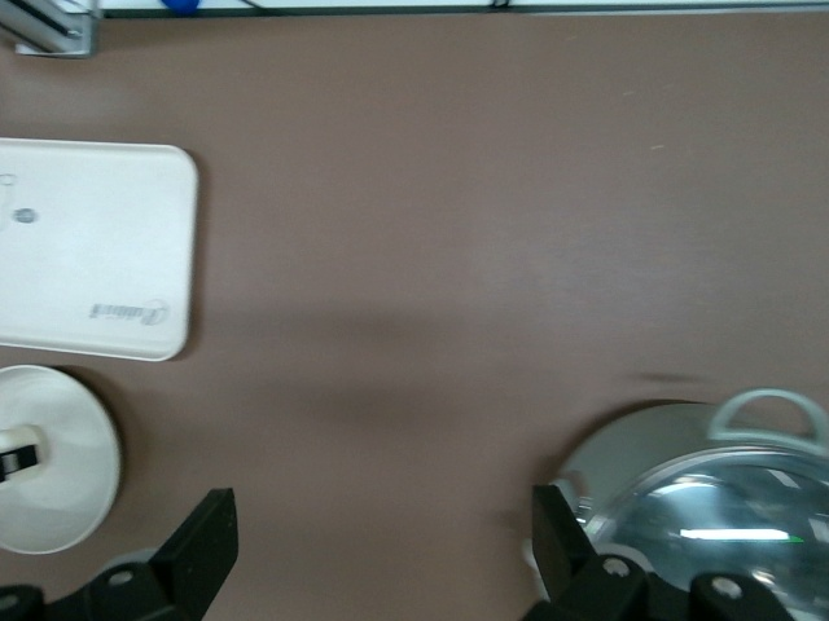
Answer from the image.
In the image from the wrist camera, what shift lines the gripper up on the pot near x=694, y=520? Reply in plain English. It needs 24.1 centimeters right and 13.9 centimeters down.
Estimate how much forward motion is left before the fingertips draw even with the pot near x=694, y=520. Reply in plain English. The pot near x=694, y=520 is 22.7 centimeters ahead.
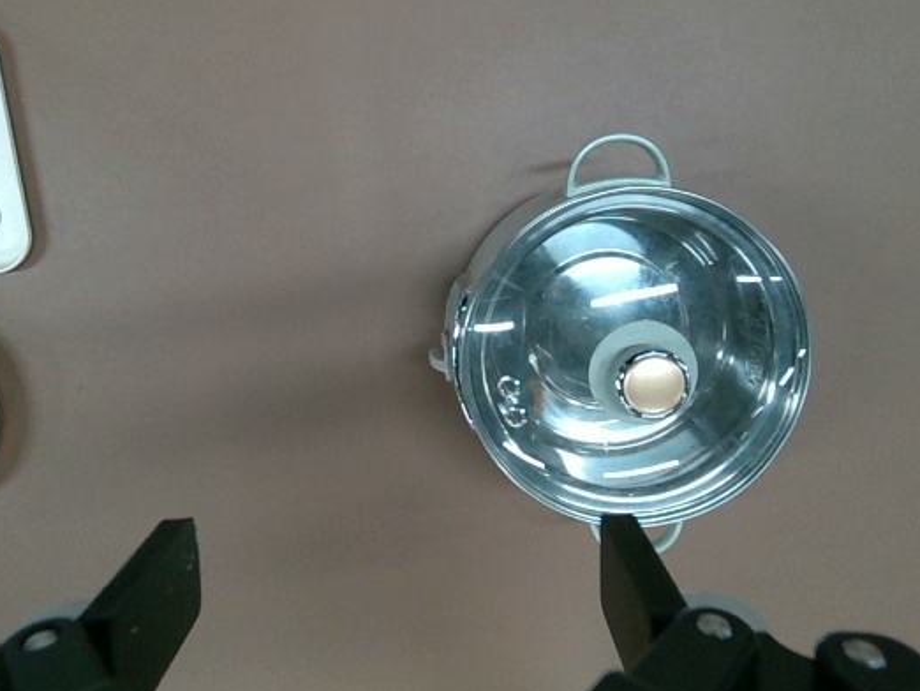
Estimate how much forward motion is left before the fingertips draw even with the pot near x=623, y=355. Reply in plain English. The pot near x=623, y=355 is 26.5 centimeters ahead.
